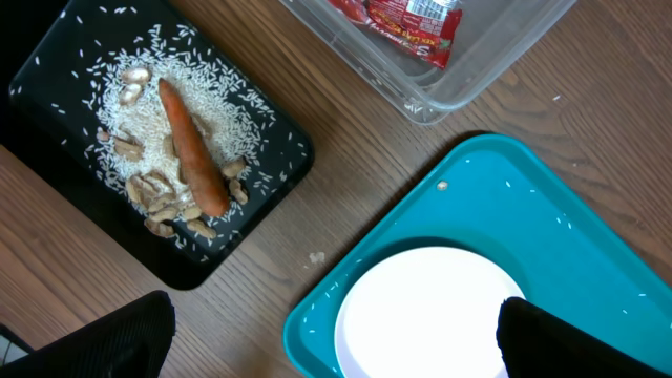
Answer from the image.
Operator: How big is the gap between the gripper tips and the black tray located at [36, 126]? Use cm. Roughly is fine. Number only.
Robot: 38
Operator: lateral offset of the white plate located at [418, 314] from the end effector's fingertips. Use cm. Roughly is fine.
Robot: right by 8
Operator: What's the vertical misalignment between the gripper heading and the red wrapper located at [418, 22], seen in the wrist cam? Use cm. Roughly is fine.
Robot: up by 7
Operator: So is the red wrapper located at [418, 22] left of the fingers, or right of them?
Robot: right
Operator: How far should you strafe to line up with the carrot stick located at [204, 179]? Use cm. Roughly is fine.
Robot: left by 12
Operator: Can you tell how far the carrot stick is from the camera? Use cm. Roughly is fine. Number only.
Robot: 30
Operator: Need depth of the red wrapper located at [418, 22] from the camera. Use cm. Roughly is fine. Number only.
Robot: 27
